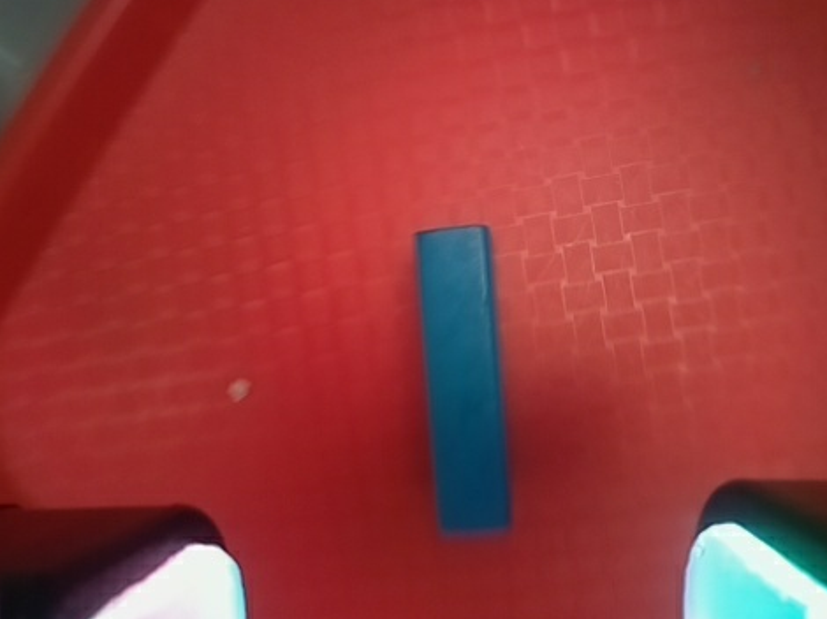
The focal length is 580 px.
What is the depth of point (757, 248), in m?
0.137
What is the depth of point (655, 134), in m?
0.138
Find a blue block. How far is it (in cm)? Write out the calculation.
Pixel: (454, 255)
Opposite edges: (452, 230), (476, 531)
Size in the image = √((476 − 452)² + (531 − 230)²) = 302 px
Real size ≈ 5.9 cm
Depth = focal length × real size ÷ size in the image = 580 × 5.9 ÷ 302 = 11.3 cm
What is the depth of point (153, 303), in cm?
15.0
